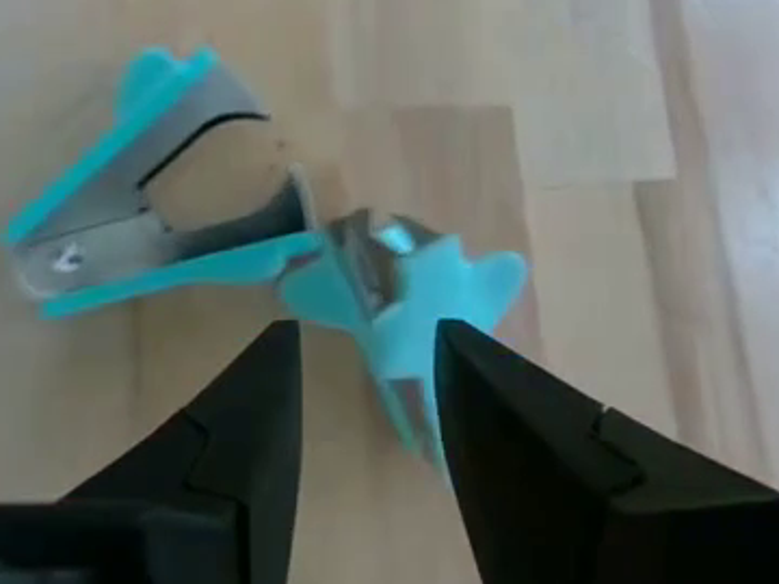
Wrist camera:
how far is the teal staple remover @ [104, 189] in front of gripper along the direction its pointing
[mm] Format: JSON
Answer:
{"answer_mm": 34}
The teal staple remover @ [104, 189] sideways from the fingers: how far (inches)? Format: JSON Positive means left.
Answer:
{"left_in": 2.0}
